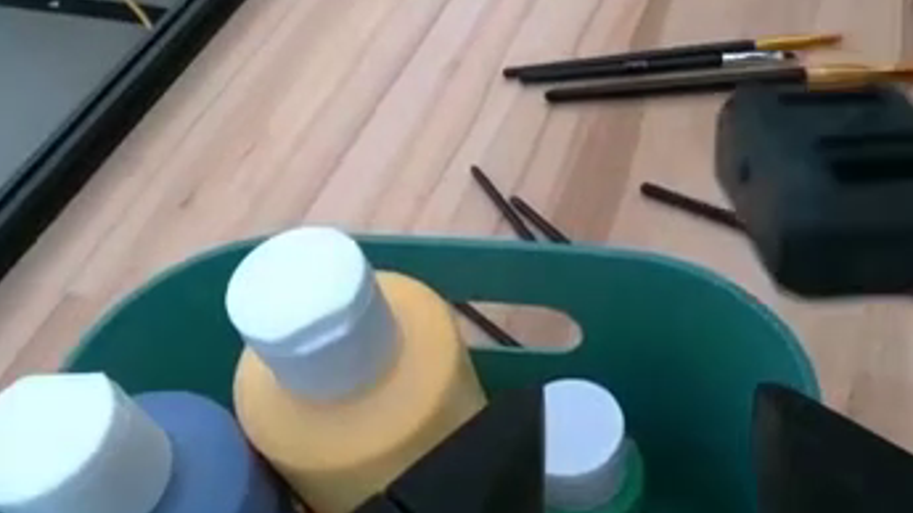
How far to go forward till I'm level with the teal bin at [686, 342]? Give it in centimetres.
11 centimeters.
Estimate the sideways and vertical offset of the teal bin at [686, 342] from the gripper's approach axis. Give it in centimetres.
Right: 2 centimeters / down: 4 centimeters.
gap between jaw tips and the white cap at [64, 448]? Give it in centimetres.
10 centimeters.
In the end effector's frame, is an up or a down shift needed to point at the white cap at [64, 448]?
Down.
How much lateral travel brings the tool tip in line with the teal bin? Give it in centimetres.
Right: 2 centimeters.
